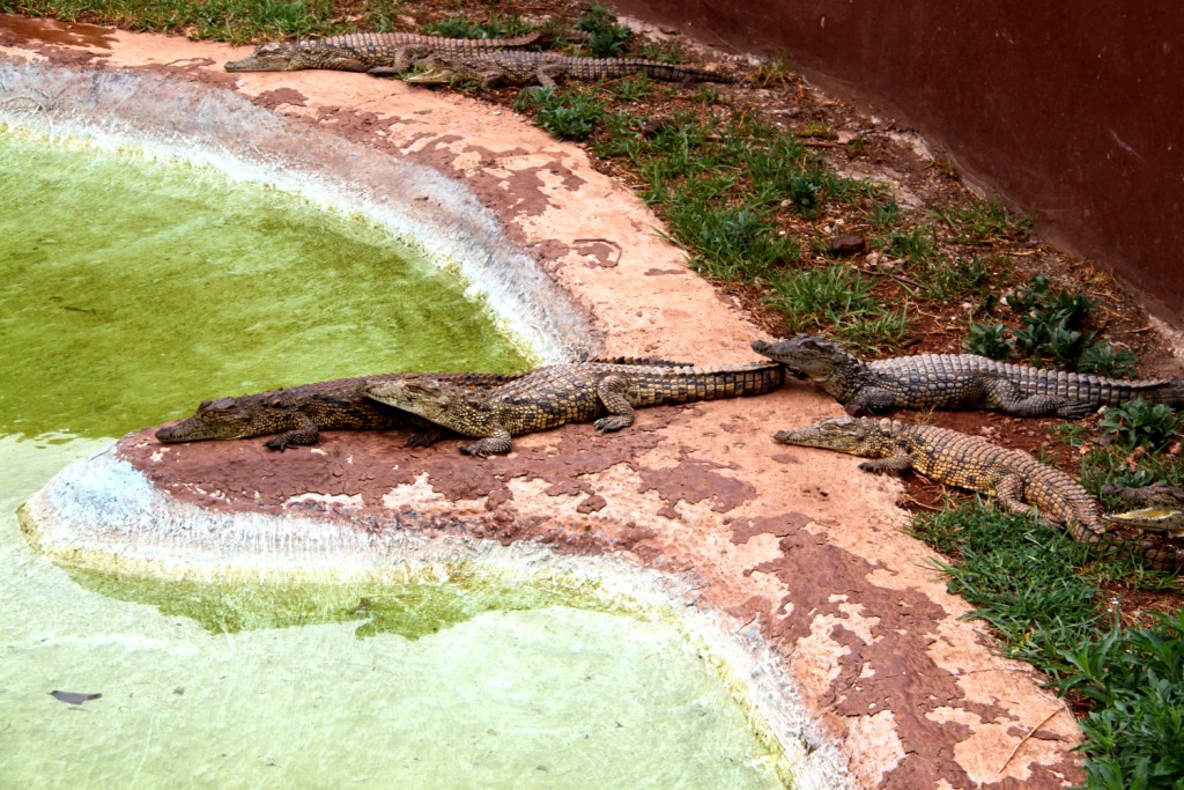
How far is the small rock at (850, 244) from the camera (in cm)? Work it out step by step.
Edges: (831, 246), (866, 243)
Actual span ~ 19.9 cm
Span in the image = sqrt((866 - 831)**2 + (246 - 243)**2) = 35 px
Focal length ~ 1200 px
Depth = focal length * actual span / span in the image = 1200 * 19.9 / 35 = 682.3 cm
